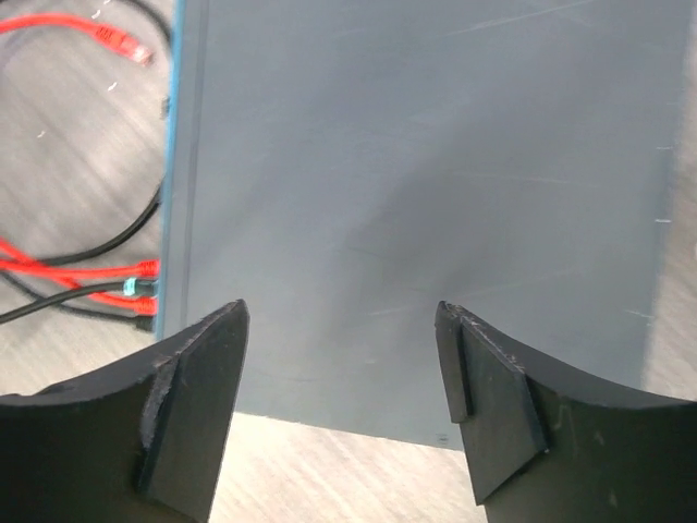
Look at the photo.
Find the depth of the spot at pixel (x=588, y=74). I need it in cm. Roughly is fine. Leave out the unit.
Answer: 22
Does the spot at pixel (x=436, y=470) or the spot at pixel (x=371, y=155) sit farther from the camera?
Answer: spot at pixel (x=436, y=470)
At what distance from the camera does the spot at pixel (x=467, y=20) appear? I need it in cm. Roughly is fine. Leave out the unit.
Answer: 23
